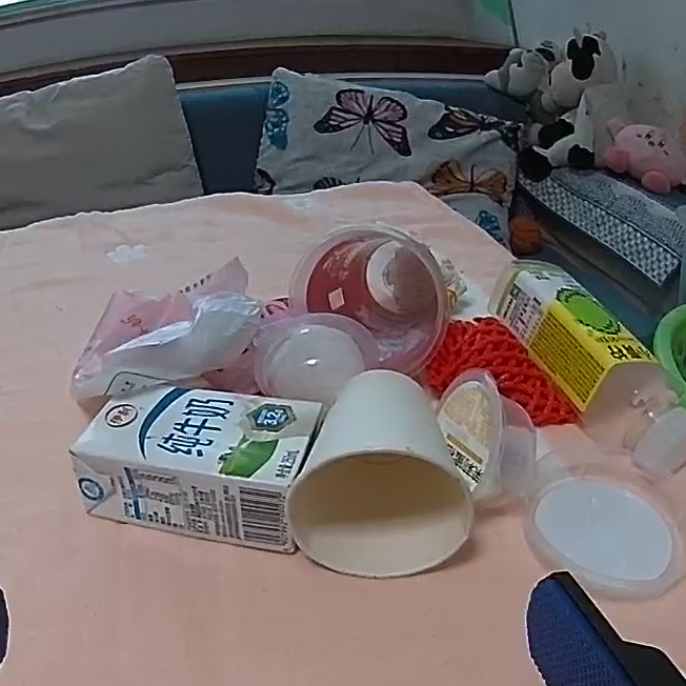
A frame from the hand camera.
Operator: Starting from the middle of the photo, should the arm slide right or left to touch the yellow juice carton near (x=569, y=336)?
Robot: right
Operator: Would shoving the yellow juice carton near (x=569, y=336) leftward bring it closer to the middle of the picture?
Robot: yes
